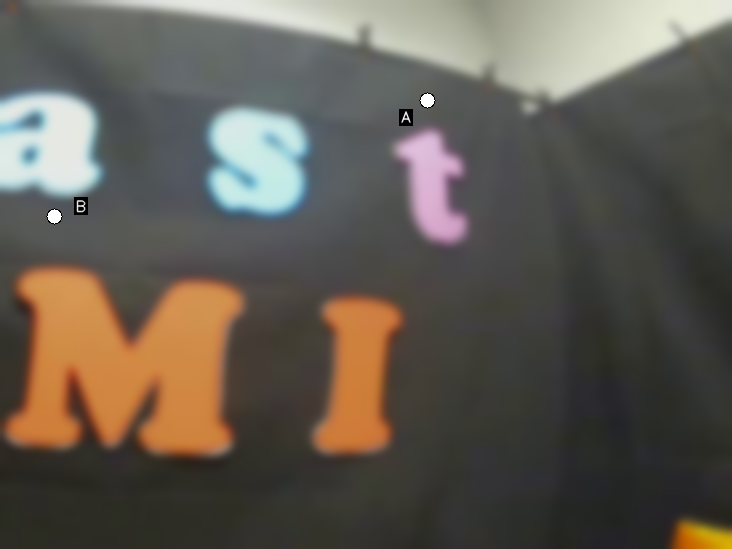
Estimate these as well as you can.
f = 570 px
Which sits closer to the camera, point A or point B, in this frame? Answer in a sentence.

Point B is closer to the camera.

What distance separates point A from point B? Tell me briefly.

About 82.9 centimeters, straight-line.

